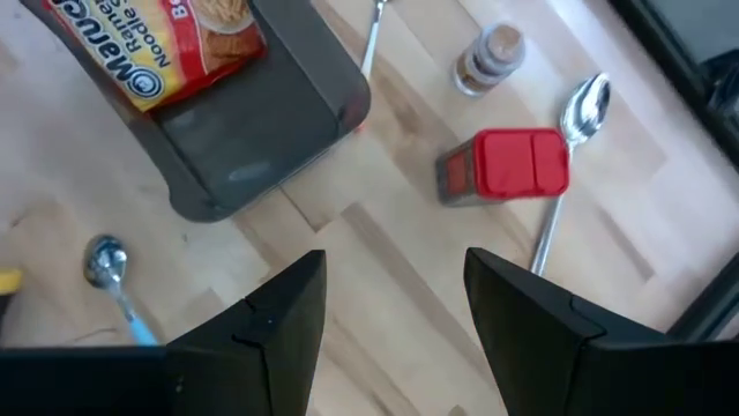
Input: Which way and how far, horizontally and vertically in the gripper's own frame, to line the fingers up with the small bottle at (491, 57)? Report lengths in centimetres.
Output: right by 8.3 cm; up by 6.2 cm
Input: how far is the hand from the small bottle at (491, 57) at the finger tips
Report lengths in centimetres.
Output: ~23.4 cm
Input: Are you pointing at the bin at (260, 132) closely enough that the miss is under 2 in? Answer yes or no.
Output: no
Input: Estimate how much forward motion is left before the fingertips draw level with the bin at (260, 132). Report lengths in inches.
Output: ~8.1 in
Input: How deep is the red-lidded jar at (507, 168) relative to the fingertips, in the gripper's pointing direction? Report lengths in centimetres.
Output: ~14.4 cm
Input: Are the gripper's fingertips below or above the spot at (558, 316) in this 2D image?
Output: above
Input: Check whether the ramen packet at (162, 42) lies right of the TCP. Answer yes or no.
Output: no
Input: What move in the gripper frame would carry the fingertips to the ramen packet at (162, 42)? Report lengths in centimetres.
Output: left by 14.6 cm; up by 7.0 cm; forward by 17.0 cm
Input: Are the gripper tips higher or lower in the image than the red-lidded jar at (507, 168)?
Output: lower
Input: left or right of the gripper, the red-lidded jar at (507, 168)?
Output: right
